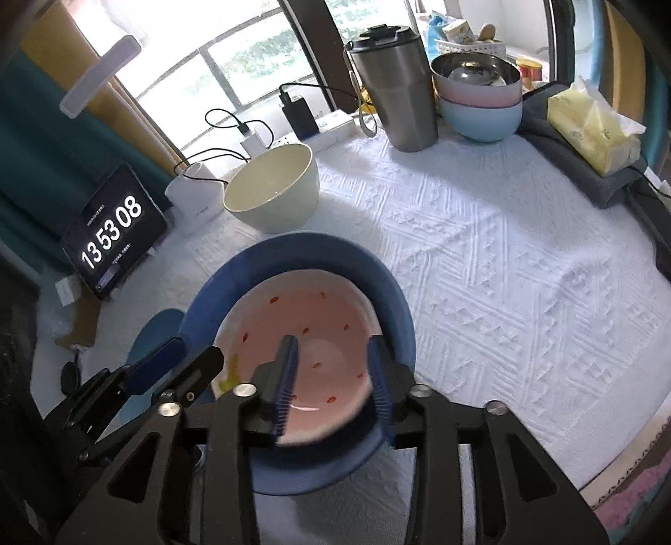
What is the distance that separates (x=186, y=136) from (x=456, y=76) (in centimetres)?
201.1

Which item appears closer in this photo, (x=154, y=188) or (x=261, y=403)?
(x=261, y=403)

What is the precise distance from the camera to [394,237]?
24.4cm

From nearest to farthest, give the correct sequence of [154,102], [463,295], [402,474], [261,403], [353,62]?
[261,403] < [402,474] < [463,295] < [353,62] < [154,102]

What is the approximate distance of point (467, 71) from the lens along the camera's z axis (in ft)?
0.722

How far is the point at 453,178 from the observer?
0.255 metres

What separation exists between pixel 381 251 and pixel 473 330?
113 millimetres

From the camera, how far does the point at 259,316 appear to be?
0.168m

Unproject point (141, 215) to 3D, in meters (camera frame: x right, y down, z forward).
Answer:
(-0.354, -0.109, 0.375)

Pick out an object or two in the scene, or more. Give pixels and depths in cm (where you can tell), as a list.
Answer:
- pink plate (306, 336)
- dark blue plate (390, 302)
- steel tumbler (394, 84): 22.2 cm
- white textured tablecloth (482, 235): 20.9 cm

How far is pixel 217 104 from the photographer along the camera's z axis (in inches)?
56.98

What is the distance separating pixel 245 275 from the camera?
18.7 cm

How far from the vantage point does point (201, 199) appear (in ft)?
1.268

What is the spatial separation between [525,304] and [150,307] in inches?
18.43

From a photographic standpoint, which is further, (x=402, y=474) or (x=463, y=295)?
(x=463, y=295)

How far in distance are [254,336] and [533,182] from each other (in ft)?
1.035

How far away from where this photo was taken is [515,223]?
0.199m

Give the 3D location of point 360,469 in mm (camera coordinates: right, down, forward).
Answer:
(21, 144, 149)
